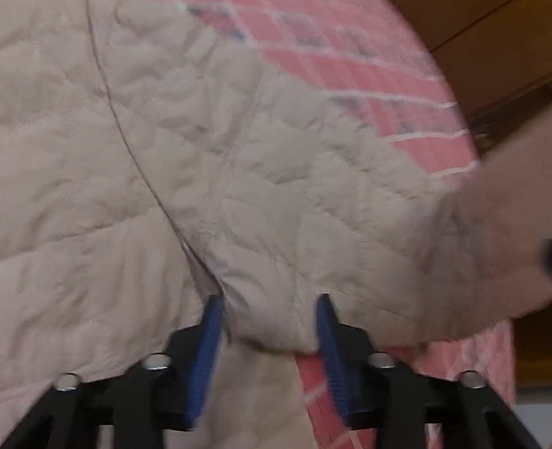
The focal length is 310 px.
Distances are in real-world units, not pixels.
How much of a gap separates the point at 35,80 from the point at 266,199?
156 mm

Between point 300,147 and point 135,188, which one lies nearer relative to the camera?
point 135,188

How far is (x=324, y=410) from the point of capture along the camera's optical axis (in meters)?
0.17

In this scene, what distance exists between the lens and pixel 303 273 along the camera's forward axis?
0.18 metres

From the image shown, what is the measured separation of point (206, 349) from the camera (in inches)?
3.57

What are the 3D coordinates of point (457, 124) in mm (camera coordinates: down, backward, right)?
(-161, -426, 298)

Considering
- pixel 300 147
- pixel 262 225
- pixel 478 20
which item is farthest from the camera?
pixel 478 20

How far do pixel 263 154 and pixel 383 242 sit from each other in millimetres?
103

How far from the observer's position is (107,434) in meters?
0.09

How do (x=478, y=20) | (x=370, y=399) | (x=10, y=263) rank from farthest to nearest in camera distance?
(x=478, y=20)
(x=10, y=263)
(x=370, y=399)

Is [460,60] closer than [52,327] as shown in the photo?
No

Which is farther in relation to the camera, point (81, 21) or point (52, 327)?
point (81, 21)

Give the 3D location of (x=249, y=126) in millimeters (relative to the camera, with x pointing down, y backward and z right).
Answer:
(-61, -187, -16)

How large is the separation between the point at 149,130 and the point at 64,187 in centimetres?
5.6

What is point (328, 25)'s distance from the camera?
300mm

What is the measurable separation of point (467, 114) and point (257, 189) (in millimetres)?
1354

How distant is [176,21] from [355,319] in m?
0.24

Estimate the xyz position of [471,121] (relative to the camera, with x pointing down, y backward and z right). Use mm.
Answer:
(-447, -1114, 861)

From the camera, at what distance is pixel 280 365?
0.535 feet

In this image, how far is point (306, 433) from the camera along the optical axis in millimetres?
158

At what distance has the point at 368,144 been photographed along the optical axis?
0.24 metres

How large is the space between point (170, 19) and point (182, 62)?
4.4 centimetres

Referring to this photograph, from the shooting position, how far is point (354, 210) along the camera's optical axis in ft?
0.70
